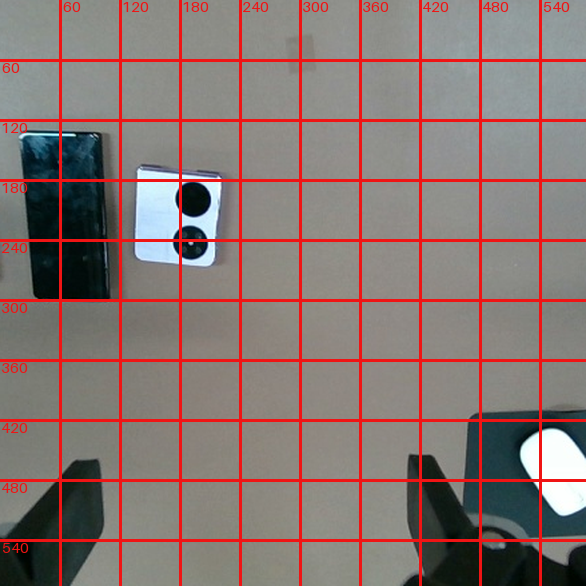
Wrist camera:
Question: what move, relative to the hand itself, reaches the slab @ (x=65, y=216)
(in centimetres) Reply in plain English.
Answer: 19.5cm left, 8.5cm up and 31.5cm forward from the fingertips.

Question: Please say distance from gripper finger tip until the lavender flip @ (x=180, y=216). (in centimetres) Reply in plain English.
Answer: Close to 34.1cm.

